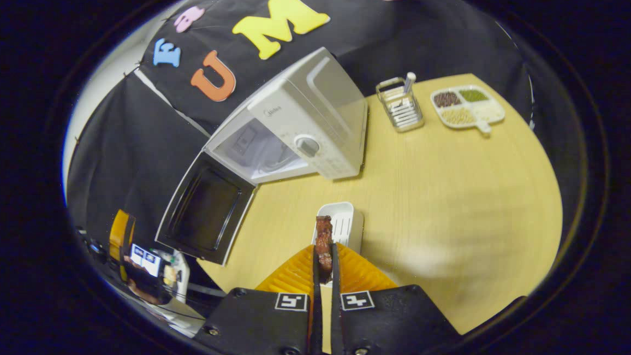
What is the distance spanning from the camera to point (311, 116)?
24.4 centimetres

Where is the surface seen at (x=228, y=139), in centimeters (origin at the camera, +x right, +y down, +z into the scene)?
(-31.2, -15.3, 55.7)

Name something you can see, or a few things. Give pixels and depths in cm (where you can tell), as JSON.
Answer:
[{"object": "small white ribbed tray", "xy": [343, 225], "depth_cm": 28.6}, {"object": "wire cutlery holder", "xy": [400, 108]}]

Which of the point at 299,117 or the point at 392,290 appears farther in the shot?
the point at 299,117

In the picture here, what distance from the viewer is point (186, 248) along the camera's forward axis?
400 mm

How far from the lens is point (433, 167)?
252 millimetres

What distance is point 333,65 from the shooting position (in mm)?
353

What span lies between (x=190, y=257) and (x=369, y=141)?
139.2cm

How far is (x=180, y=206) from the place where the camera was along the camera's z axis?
1.371 ft

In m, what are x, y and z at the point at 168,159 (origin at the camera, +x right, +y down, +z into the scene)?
(-0.907, -0.125, 0.788)

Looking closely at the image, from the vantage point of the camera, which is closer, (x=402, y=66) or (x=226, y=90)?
(x=402, y=66)

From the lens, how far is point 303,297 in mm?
63

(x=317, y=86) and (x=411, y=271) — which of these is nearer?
(x=411, y=271)

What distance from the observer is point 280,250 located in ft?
1.215

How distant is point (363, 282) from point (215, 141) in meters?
0.498

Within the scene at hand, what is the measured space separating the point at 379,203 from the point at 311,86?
0.839ft

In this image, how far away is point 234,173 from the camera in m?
0.554

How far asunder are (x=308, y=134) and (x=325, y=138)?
2.8 cm
